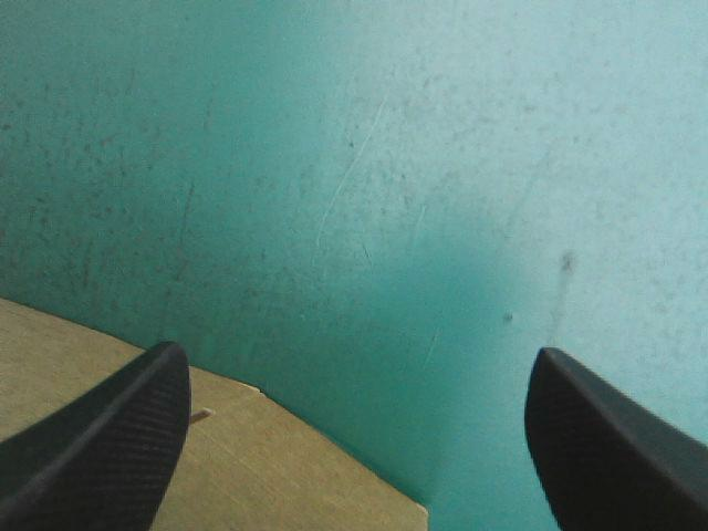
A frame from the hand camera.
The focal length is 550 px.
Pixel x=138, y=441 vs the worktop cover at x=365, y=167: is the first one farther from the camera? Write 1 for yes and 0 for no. 0
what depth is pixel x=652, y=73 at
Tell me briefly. Measured from the camera, pixel x=652, y=73 is 24.9 centimeters away.
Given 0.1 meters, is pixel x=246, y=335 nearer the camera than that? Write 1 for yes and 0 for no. 0
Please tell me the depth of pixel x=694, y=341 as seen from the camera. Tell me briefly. In this image, the depth of pixel x=694, y=341 is roughly 24.9 centimeters.
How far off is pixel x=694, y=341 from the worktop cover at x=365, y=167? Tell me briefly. The worktop cover at x=365, y=167 and pixel x=694, y=341 sit about 17.1 centimeters from each other.
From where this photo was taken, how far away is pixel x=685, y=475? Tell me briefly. The z-distance from the camera to pixel x=685, y=475 is 7.3 centimeters.
